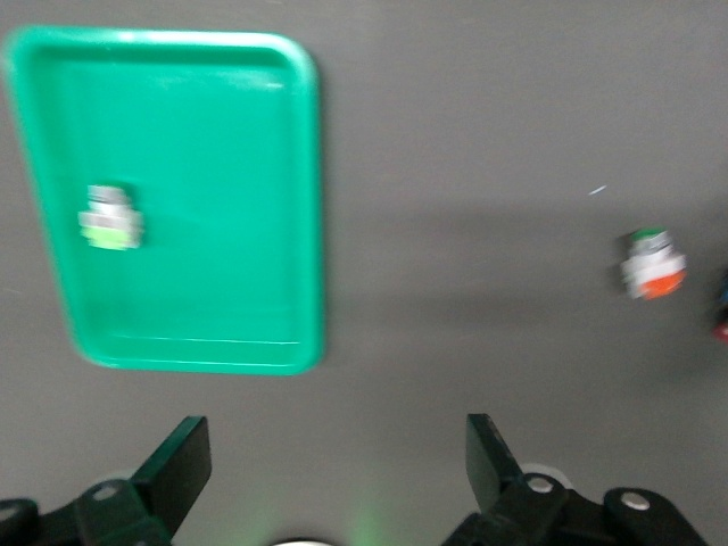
Grasp planning: width of the green tray located at (263, 171)? A rough figure will do. Say it as you would aloud.
Answer:
twenty-seven centimetres
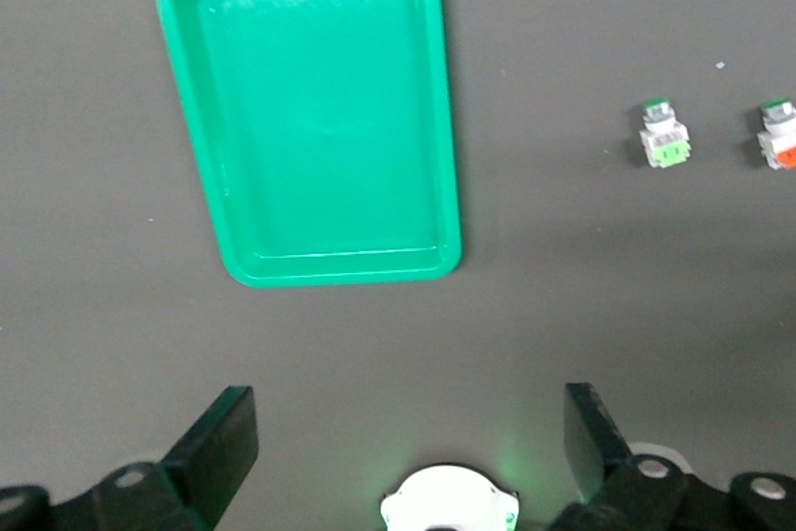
Grasp planning: width of the green button located at (665, 138)? A rough figure will do. Say it as you would aloud.
Answer:
four centimetres
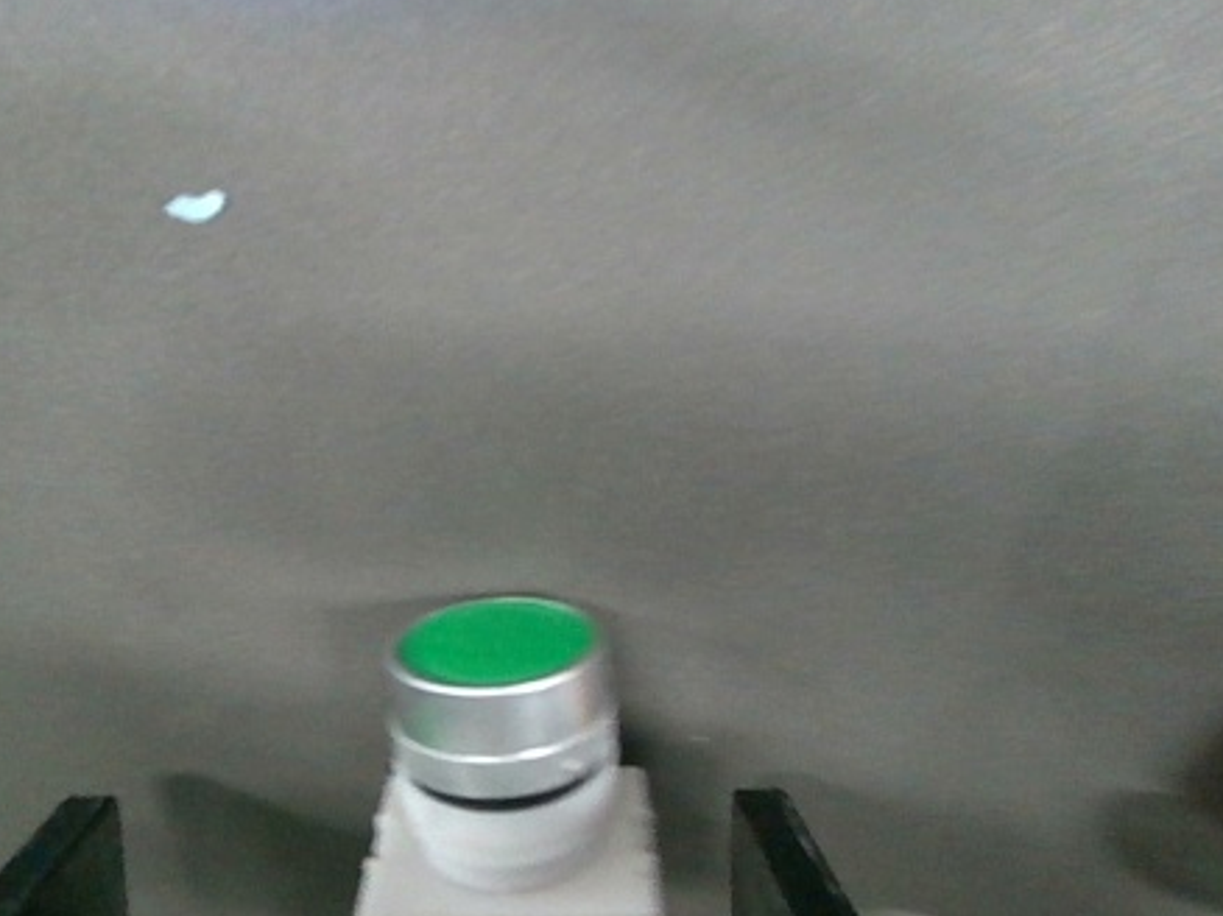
Grasp planning: width of the green-capped button located at (498, 755)? A rough figure will do. Say it as you would aloud.
Answer:
three centimetres
